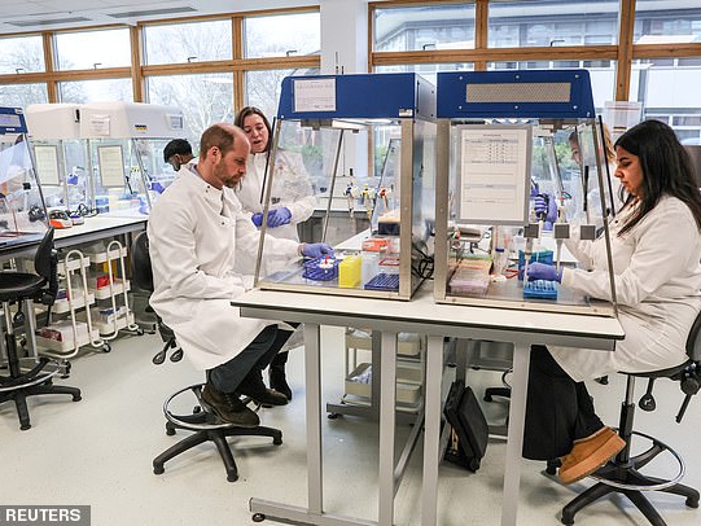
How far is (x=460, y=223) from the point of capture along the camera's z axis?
1830 mm

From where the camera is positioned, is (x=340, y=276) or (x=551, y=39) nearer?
(x=340, y=276)

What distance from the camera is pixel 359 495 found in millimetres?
2096

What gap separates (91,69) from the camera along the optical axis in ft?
20.3

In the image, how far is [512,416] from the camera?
5.56 feet

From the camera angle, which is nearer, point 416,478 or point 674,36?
point 416,478

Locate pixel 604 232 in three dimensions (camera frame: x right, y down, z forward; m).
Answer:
(0.78, -0.09, 1.77)

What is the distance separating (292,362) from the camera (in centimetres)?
331

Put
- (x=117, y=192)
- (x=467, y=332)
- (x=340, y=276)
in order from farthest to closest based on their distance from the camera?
(x=117, y=192)
(x=340, y=276)
(x=467, y=332)

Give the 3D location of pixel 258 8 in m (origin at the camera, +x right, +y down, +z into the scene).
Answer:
(-0.84, -2.32, 5.30)

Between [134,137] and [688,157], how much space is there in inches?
139

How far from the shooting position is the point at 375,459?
2.33 meters

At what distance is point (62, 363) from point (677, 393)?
3.22 m

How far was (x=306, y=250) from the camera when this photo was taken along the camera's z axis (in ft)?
7.83

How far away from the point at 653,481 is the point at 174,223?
75.0 inches

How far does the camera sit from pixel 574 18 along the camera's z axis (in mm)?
4646

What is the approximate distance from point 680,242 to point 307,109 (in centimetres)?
120

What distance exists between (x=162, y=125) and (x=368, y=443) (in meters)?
3.07

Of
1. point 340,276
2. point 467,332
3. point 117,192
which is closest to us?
point 467,332

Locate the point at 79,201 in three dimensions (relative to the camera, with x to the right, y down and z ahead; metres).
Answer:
(-1.97, -0.45, 4.26)

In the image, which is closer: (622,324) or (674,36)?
(622,324)

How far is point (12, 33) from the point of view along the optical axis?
6.51 m

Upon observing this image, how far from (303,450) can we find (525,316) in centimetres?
118
